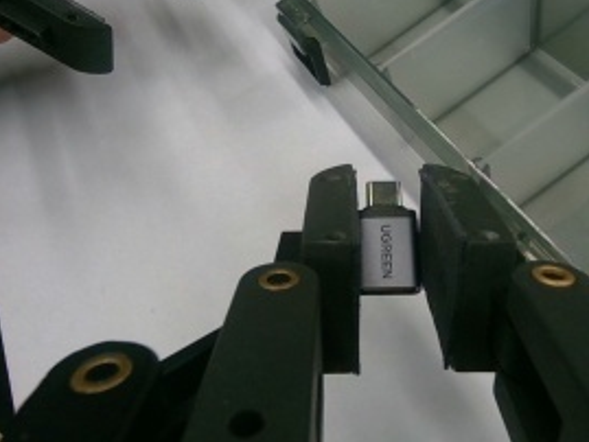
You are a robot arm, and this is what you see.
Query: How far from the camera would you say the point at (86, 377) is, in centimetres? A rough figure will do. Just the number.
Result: 6
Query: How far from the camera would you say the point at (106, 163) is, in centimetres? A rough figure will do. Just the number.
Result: 25
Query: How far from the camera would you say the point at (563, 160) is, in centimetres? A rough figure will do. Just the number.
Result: 14
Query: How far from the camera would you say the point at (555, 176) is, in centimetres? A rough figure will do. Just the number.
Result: 15
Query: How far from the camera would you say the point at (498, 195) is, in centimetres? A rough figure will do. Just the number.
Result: 12
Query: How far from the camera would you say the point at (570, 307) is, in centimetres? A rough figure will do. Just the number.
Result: 6
